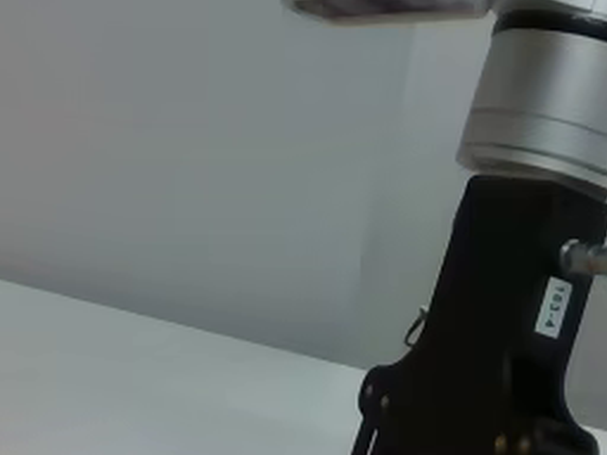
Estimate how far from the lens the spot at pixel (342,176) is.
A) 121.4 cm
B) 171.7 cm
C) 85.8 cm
C) 85.8 cm

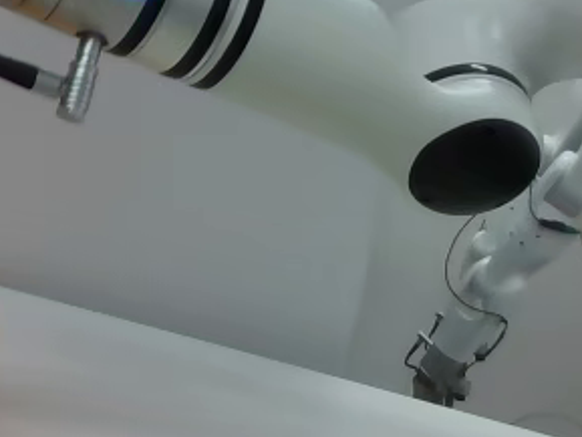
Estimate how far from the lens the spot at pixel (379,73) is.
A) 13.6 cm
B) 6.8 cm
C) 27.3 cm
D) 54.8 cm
D) 54.8 cm

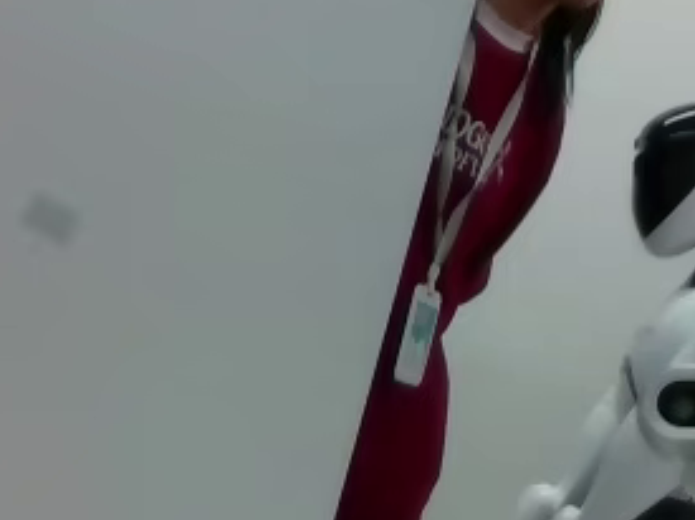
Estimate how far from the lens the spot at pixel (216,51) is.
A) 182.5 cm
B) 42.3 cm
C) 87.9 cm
C) 87.9 cm

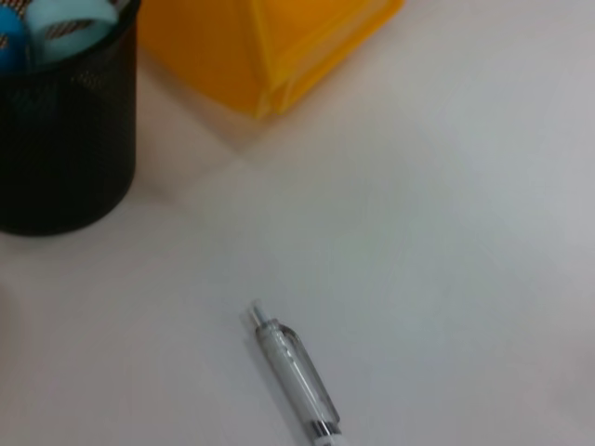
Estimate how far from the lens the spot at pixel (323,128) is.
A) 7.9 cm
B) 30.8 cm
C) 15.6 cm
B) 30.8 cm

